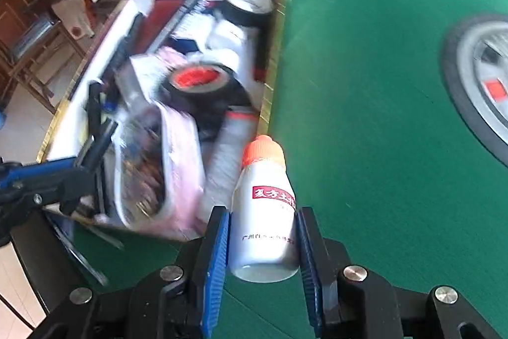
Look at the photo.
the spot where the black tape roll at column 248, row 6 is: what camera-relative move (left/right, up/down, forward/back) gets the bottle at column 262, row 241 there? [cm] left by 1.5, up by 16.7 and forward by 18.7
Check this for me: is the bottle narrower than 5cm? yes
